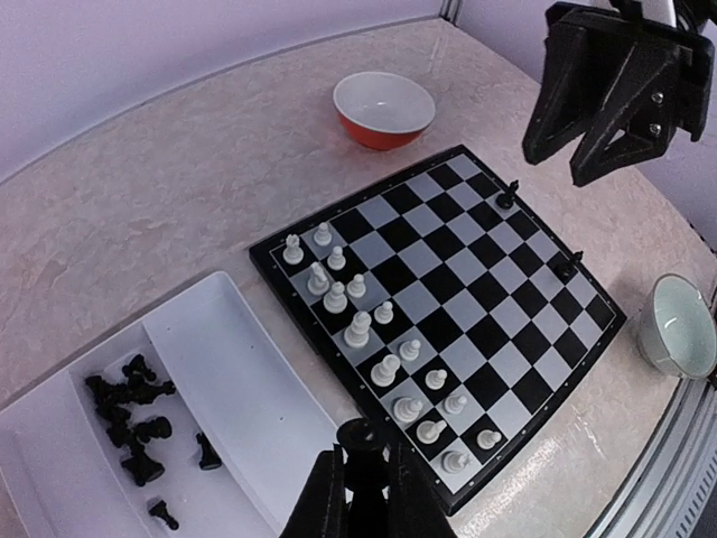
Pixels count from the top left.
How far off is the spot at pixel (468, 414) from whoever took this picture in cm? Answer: Roughly 30cm from the viewpoint.
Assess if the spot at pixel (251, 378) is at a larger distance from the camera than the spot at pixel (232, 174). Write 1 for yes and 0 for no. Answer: 0
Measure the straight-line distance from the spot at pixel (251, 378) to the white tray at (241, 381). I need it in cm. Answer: Around 1cm.
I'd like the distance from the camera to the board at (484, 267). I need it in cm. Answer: 37cm from the camera.
